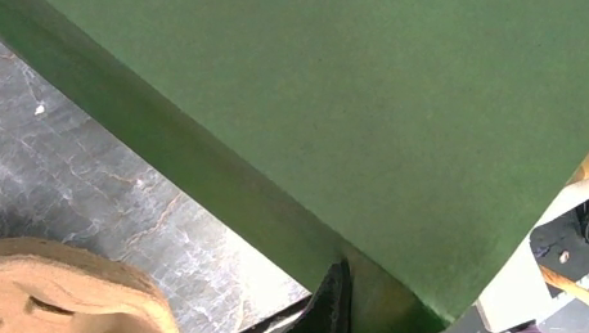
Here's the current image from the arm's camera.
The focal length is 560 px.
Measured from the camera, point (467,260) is 10.6cm away.
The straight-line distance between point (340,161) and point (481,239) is 3.2cm.
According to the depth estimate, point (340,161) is 11.0cm from the camera.
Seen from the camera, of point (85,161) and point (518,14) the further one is point (85,161).
